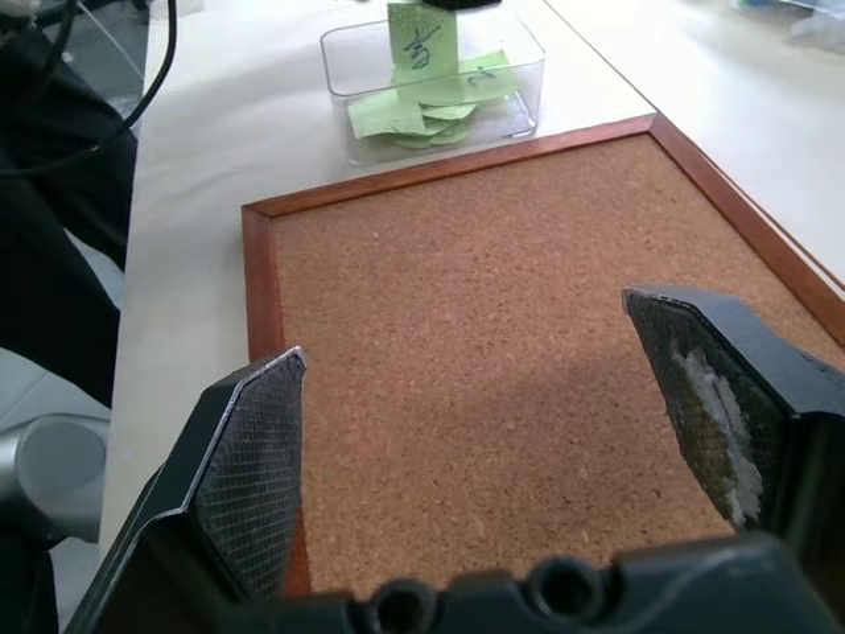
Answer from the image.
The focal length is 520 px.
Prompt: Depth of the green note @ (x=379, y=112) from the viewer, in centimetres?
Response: Around 36 centimetres

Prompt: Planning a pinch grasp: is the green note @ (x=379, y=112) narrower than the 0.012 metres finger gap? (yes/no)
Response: No

